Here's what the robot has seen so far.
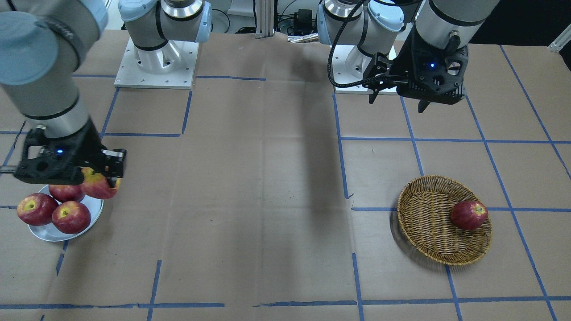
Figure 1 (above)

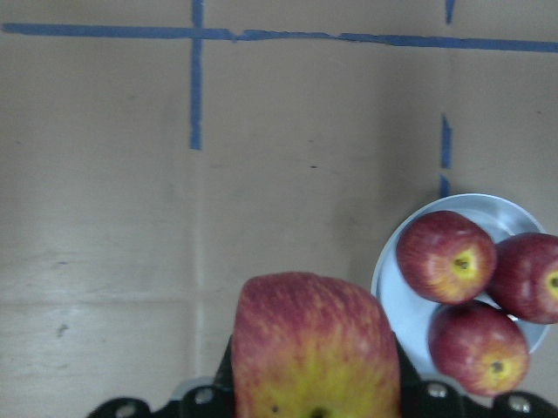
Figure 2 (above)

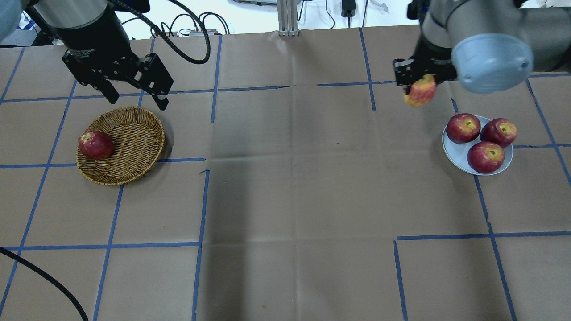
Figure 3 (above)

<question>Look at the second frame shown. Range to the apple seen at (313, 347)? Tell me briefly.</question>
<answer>Looks like 11.1 centimeters.</answer>
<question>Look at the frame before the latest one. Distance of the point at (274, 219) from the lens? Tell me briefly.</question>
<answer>About 37.3 centimeters from the camera.</answer>
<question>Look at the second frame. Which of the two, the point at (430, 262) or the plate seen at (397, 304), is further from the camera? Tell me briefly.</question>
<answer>Farther: the plate seen at (397, 304)</answer>
